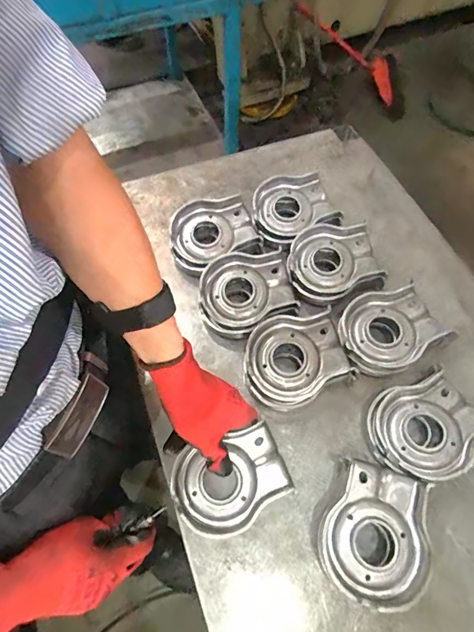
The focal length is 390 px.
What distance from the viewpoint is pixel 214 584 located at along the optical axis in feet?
1.305

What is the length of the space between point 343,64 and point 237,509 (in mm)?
2186

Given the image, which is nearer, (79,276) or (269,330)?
(79,276)

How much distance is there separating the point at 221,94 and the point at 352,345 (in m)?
1.995

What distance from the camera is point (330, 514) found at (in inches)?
16.00

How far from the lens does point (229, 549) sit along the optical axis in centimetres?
41.3

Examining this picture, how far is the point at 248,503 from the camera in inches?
16.65

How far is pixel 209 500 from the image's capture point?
42.0 centimetres

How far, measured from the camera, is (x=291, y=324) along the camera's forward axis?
1.614 ft

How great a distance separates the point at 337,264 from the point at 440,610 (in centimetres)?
40.8

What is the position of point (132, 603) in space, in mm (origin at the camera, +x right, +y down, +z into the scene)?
(-270, 746, 1009)

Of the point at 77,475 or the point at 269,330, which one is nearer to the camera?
the point at 77,475

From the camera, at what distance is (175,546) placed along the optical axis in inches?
37.80

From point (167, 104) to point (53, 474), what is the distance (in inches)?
68.23

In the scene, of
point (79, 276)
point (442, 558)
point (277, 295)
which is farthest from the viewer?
point (277, 295)

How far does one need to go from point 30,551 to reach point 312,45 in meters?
2.190

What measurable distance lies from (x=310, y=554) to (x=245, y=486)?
0.314ft

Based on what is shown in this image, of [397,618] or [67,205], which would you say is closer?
[67,205]

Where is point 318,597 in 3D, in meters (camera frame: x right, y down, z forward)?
(0.082, 0.284, 0.392)

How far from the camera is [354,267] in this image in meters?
0.566

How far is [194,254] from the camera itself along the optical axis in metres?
0.566

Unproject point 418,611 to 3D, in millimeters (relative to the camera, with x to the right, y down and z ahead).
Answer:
(181, 294, 387)

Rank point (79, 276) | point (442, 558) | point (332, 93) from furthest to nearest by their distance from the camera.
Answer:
point (332, 93)
point (442, 558)
point (79, 276)
